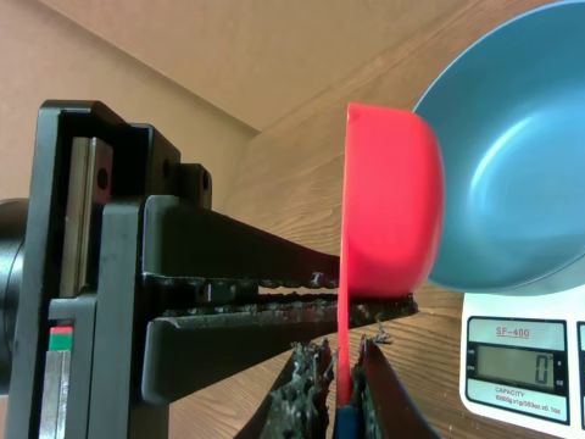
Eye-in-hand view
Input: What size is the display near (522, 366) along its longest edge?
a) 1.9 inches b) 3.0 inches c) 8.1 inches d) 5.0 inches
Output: a)
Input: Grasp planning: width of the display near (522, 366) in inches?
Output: 0.8 inches
